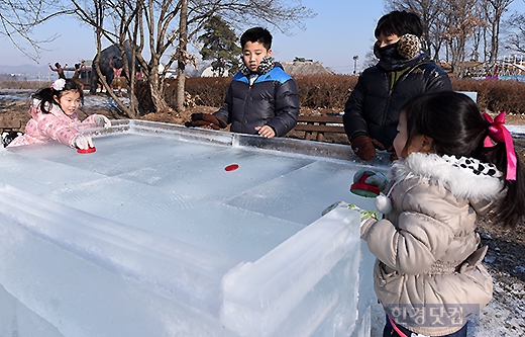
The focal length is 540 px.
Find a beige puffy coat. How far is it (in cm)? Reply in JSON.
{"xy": [432, 242], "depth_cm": 121.1}
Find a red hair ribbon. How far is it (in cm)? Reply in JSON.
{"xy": [500, 138], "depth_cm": 124.5}
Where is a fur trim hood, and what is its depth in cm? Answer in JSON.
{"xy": [452, 174], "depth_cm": 123.9}
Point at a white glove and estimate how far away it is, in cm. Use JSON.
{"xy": [353, 207], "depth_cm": 130.5}
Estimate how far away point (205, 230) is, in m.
1.455
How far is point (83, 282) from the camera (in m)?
1.309
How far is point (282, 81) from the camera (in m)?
2.764
